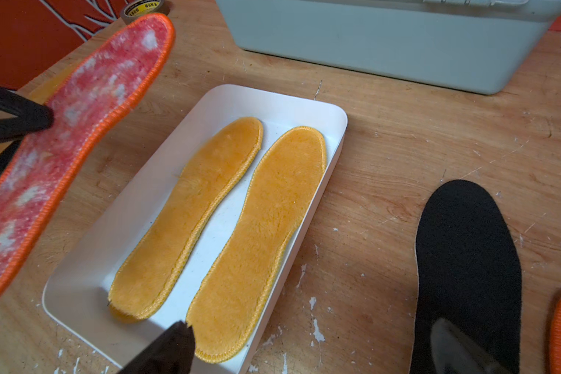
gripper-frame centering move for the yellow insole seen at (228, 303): 7.2 cm left; 8.7 cm down.
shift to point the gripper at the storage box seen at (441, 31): 13.8 cm right; 11.3 cm up.
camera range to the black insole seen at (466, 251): 21.5 cm.
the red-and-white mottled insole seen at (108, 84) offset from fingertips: 16.2 cm left; 7.2 cm up; 14.7 cm forward.
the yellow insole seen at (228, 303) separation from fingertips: 14.3 cm.
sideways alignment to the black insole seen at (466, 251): 13.4 cm right.
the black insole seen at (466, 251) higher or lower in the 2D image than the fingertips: Higher.
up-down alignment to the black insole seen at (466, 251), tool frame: 5.1 cm down.
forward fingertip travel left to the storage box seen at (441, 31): 24.7 cm.
